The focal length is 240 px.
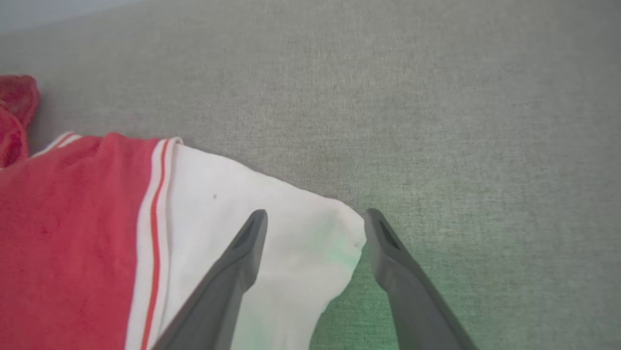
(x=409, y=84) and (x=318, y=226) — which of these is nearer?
(x=318, y=226)

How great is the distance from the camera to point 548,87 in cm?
14.2

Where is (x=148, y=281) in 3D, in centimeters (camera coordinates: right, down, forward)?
(-8.7, 5.8, 12.6)

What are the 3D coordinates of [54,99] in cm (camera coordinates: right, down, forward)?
(-21.4, -6.2, 19.0)

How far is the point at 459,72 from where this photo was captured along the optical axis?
0.150 m

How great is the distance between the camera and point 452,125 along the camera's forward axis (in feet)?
0.453

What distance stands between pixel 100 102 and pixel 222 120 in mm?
106

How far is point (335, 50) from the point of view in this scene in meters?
0.167

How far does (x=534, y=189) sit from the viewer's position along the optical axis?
12.2 centimetres

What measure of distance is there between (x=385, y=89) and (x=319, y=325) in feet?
0.456

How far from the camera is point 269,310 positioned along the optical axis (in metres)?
0.113

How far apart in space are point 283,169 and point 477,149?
109mm

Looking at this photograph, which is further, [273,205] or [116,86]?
[116,86]

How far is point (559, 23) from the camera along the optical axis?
0.160 metres

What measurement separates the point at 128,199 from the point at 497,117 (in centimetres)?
22.1

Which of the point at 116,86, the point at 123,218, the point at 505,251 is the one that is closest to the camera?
the point at 505,251

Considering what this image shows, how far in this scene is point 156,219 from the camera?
13.4 cm

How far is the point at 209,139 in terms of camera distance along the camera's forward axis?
0.504ft

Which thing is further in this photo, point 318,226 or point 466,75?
point 466,75

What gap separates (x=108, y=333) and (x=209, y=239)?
0.238 ft

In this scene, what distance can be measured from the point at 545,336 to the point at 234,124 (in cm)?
19.6

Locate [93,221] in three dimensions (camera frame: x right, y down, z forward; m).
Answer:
(-0.129, 0.028, 0.139)

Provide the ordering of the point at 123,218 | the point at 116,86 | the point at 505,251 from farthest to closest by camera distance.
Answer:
the point at 116,86
the point at 123,218
the point at 505,251
